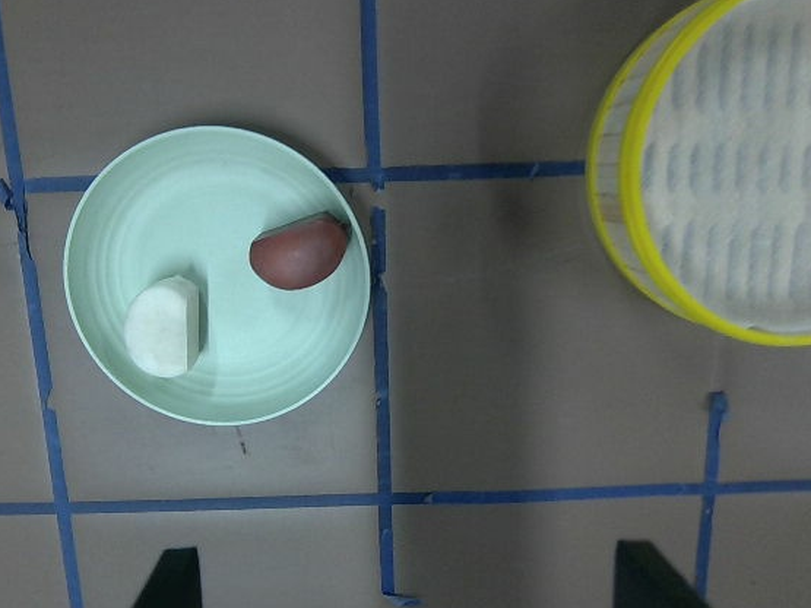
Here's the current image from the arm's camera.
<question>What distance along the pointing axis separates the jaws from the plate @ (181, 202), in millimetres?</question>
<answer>301</answer>
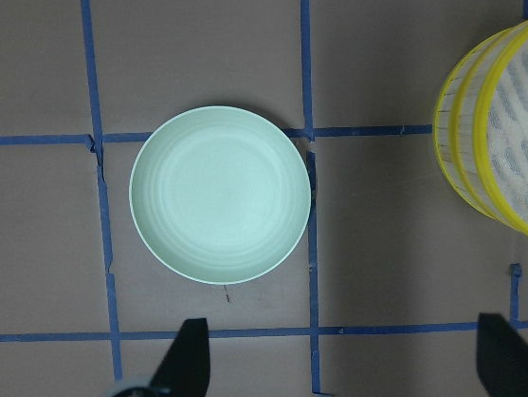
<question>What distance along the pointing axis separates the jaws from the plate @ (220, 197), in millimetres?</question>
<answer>344</answer>
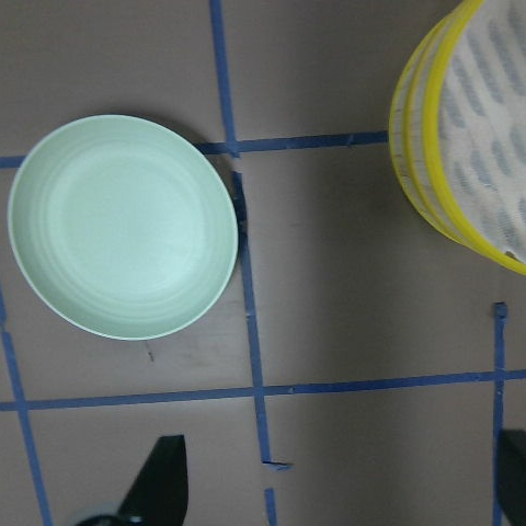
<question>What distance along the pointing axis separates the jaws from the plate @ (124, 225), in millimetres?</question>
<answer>312</answer>
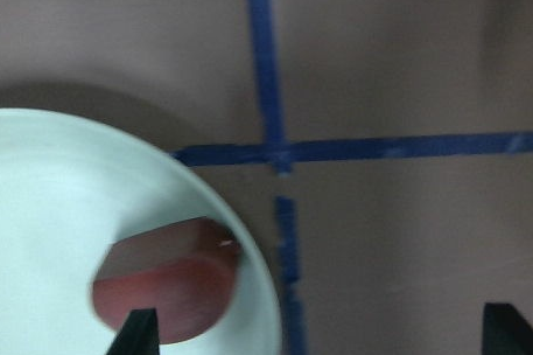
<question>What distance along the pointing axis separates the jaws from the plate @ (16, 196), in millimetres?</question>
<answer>83</answer>
